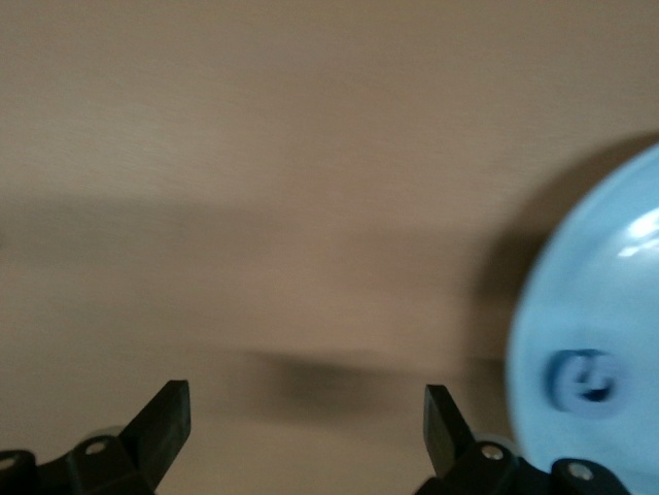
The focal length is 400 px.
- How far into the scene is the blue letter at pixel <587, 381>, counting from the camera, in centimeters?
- 17.3 centimeters.
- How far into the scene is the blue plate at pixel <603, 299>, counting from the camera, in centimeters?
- 17.6 centimeters.
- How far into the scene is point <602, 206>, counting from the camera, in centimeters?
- 16.6 centimeters.
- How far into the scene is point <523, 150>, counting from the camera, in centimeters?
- 17.5 centimeters.
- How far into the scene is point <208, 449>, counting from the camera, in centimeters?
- 19.6 centimeters.
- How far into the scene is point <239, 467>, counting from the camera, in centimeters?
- 19.6 centimeters.
